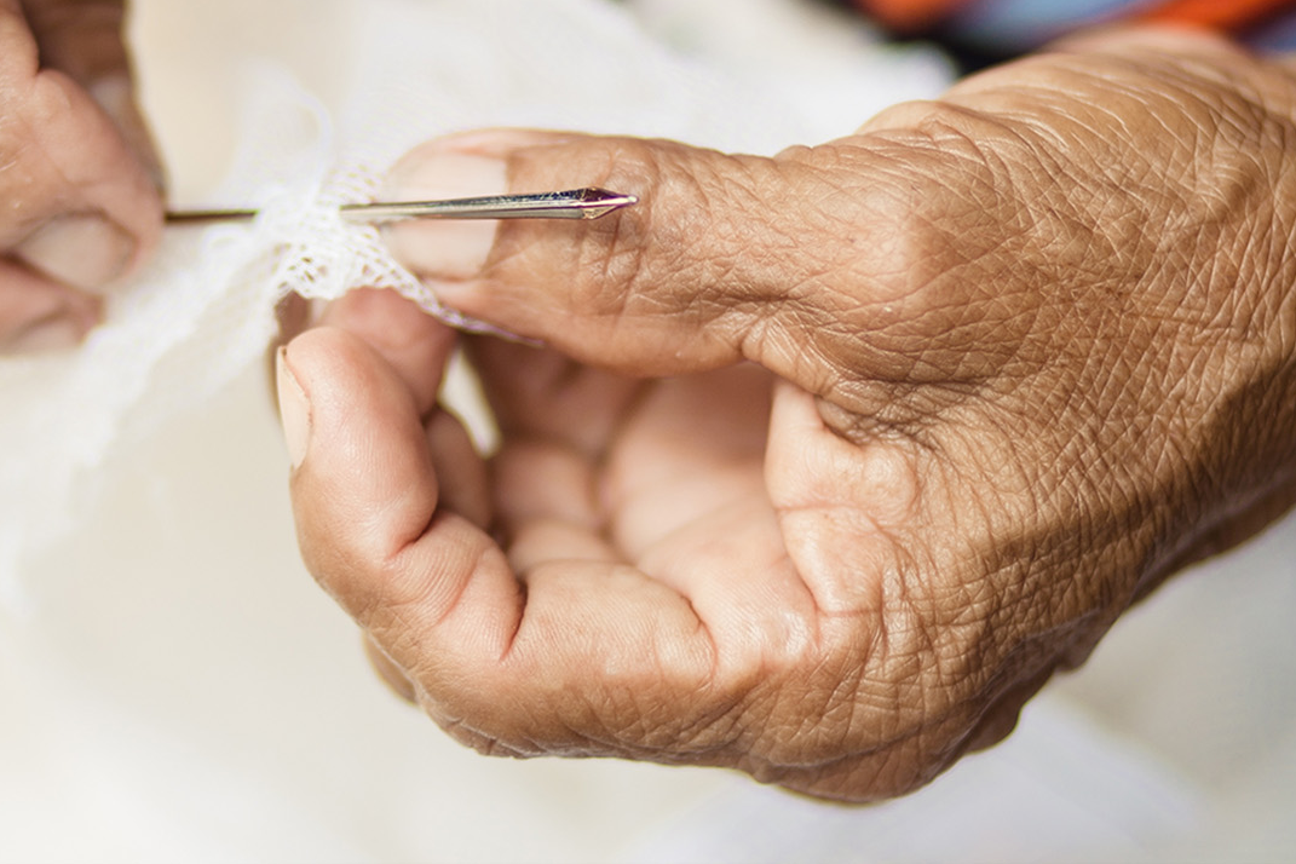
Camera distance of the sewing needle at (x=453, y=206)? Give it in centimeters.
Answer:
20.0
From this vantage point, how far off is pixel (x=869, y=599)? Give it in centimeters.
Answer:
19.5
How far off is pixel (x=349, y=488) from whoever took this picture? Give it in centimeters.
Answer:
19.4
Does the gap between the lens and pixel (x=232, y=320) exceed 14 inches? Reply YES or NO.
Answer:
NO.
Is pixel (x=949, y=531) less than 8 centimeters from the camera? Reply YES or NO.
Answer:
NO.
